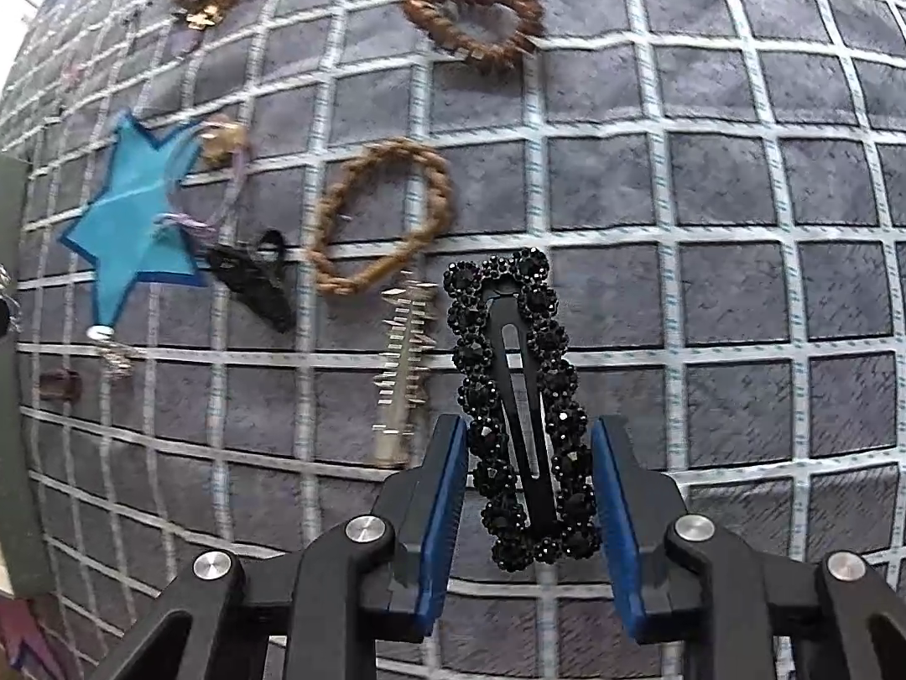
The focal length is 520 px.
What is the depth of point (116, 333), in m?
0.194
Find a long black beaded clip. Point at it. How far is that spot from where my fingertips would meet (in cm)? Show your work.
Where the fingertips would meet: pixel (530, 445), depth ~ 12.9 cm
Long black beaded clip: pixel (500, 292), depth ~ 13.2 cm
Ahead = object depth - fingertip depth = 13.2 - 12.9 = 0.3 cm
Right of the fingertips ~ -0.8 cm
Down from the fingertips ~ -3.9 cm
Total distance = sqrt(ahead**2 + right**2 + down**2) = sqrt(0.3**2 + (-0.8)**2 + (-3.9)**2) = 4.0 cm
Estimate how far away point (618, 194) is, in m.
0.170
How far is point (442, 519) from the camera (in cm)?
8.1
